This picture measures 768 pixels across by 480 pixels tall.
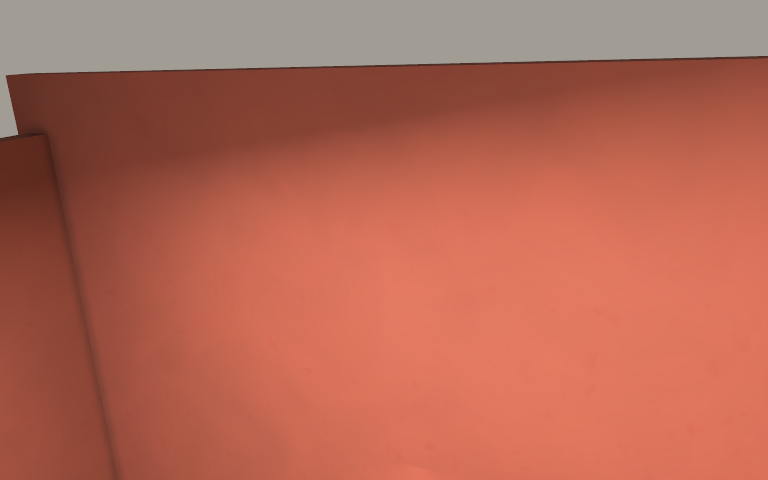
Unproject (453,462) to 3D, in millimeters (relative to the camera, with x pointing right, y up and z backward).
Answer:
(212, -679, -1964)

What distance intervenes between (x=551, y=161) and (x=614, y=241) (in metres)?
0.248

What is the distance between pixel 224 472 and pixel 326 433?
20.97 inches

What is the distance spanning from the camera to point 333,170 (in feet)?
5.993

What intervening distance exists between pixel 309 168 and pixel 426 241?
40.2 cm

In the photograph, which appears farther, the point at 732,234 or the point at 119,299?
the point at 119,299

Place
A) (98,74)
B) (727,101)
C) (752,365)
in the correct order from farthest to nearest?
(98,74)
(752,365)
(727,101)

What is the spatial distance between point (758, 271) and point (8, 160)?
2.212 metres

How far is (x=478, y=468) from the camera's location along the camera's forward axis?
193.3 cm

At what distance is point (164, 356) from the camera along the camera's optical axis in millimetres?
2343

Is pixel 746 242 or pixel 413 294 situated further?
pixel 413 294

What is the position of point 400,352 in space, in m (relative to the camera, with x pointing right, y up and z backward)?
(0.049, -0.336, -1.921)

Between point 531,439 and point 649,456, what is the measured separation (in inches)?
12.22

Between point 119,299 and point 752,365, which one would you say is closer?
point 752,365

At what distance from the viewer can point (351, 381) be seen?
2029 millimetres

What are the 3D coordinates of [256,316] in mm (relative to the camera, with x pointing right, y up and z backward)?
(-418, -251, -2107)

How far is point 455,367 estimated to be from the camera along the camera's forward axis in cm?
186.0

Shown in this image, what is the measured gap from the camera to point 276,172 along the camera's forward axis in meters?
1.907

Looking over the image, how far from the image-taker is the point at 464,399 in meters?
1.880

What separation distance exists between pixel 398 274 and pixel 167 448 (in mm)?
1304

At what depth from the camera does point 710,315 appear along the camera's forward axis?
1531 millimetres

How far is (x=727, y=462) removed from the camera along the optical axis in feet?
5.319

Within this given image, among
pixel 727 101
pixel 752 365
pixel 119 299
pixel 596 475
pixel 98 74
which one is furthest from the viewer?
pixel 119 299
